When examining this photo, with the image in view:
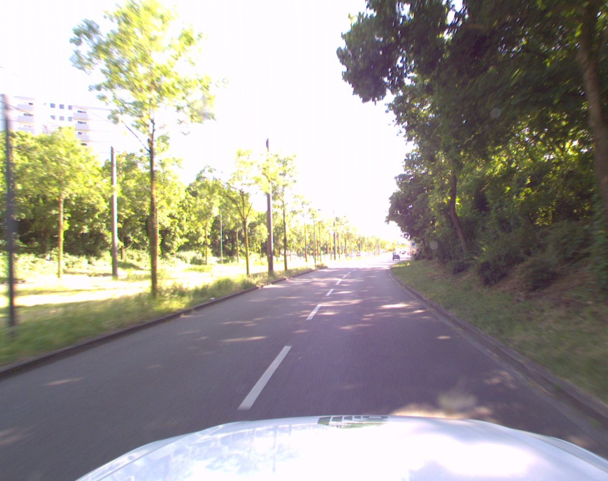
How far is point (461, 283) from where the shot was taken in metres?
14.9

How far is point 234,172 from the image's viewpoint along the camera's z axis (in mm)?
24216

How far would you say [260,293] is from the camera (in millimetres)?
17068

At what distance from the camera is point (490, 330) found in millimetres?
7189

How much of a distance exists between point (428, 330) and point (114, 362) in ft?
18.3

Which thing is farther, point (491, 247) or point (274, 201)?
point (274, 201)

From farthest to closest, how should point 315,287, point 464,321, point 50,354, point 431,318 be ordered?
point 315,287
point 431,318
point 464,321
point 50,354

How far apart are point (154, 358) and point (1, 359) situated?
185cm

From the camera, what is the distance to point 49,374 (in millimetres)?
5954

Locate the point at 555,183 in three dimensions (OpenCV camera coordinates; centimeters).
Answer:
(1007, -225, 1622)

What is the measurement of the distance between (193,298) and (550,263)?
9788 millimetres

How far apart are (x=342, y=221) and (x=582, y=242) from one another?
200ft

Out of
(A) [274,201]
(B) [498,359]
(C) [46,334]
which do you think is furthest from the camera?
(A) [274,201]

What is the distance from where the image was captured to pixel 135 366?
627 cm

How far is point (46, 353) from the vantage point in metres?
6.72

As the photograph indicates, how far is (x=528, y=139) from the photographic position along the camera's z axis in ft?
28.4

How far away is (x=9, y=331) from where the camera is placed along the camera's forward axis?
6.91 m

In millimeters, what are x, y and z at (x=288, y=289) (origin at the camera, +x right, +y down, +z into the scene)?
(-547, 2146, 19384)

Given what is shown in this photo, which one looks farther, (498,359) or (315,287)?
(315,287)

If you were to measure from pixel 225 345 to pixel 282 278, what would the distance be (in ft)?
60.6

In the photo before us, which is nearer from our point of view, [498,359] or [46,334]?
[498,359]

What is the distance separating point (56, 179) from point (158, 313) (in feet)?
55.9

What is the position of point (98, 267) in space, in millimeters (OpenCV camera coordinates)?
(-19587, 2665, 44379)
